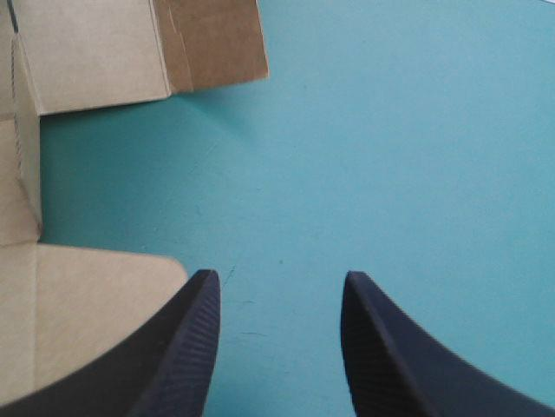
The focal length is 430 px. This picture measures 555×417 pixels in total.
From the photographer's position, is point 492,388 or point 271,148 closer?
point 492,388

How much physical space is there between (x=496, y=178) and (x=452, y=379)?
359 millimetres

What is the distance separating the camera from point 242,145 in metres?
0.369

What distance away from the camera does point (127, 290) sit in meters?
0.295

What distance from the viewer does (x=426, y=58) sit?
0.439 m

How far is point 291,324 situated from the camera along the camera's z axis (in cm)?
30.8

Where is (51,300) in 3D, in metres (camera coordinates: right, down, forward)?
(-0.147, 0.073, 0.283)

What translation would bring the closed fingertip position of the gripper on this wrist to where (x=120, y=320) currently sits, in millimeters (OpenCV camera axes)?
(-105, 55, 163)

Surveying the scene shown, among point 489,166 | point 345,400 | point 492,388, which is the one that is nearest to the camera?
point 492,388

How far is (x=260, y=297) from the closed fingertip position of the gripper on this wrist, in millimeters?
198

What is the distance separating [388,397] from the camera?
0.261ft

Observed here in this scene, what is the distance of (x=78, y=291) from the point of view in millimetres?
288

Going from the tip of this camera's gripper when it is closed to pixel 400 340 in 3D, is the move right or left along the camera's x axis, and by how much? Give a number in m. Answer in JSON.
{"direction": "right", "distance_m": 0.023}

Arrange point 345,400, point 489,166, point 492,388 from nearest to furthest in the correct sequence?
point 492,388 → point 345,400 → point 489,166

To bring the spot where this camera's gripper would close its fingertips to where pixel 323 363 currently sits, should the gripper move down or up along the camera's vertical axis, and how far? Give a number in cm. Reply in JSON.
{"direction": "down", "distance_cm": 8.9}

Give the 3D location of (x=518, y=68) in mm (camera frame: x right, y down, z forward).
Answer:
(253, -125, 452)

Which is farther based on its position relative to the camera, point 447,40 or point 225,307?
point 447,40

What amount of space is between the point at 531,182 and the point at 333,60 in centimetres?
21.4

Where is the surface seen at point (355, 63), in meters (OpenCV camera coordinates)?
(0.077, -0.122, 0.423)

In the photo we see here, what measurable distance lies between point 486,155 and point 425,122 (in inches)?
2.43

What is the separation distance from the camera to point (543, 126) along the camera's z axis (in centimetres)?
42.2

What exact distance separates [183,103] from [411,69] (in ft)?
0.743

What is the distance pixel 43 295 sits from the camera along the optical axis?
0.283m

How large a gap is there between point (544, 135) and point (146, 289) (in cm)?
38.7

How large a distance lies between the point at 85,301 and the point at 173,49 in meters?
0.207

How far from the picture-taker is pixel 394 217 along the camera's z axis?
35.6 cm
